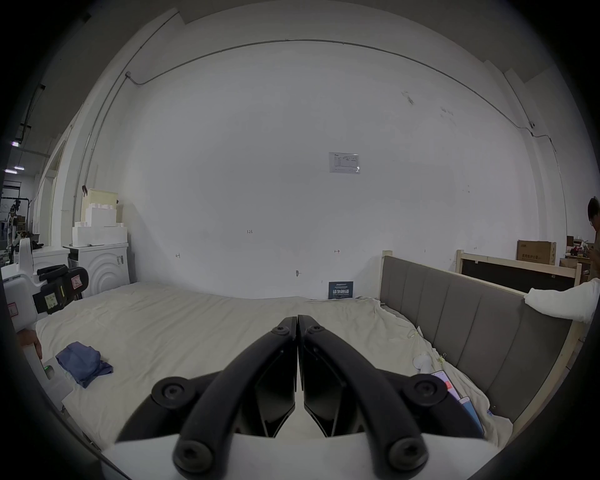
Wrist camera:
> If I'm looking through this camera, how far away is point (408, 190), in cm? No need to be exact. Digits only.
117
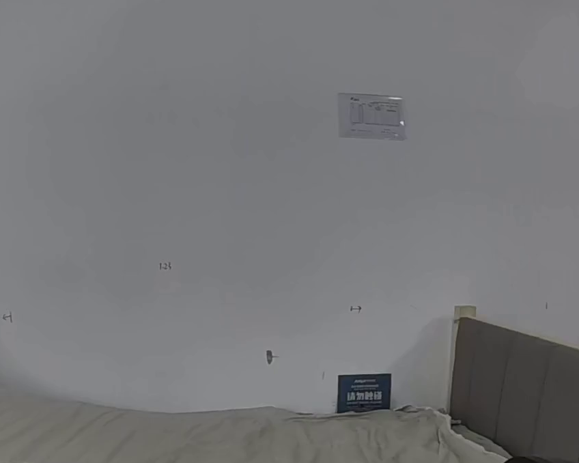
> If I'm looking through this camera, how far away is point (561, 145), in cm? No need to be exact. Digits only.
126
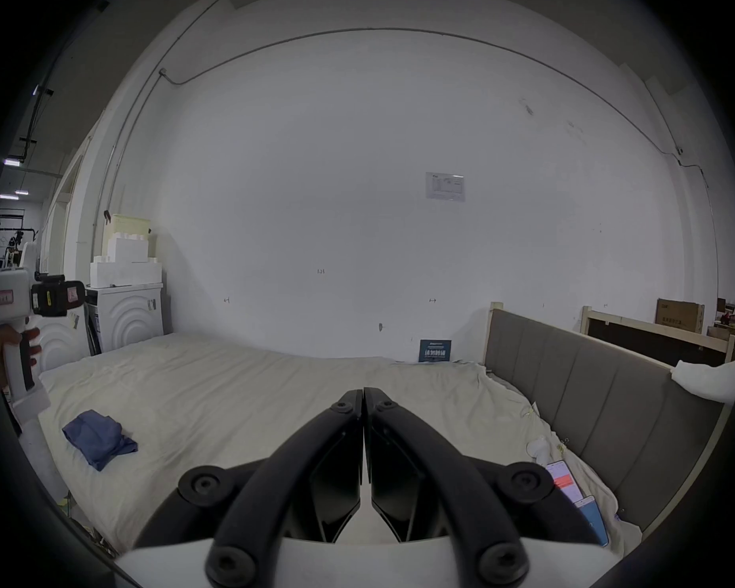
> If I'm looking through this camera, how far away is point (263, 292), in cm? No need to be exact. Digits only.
123
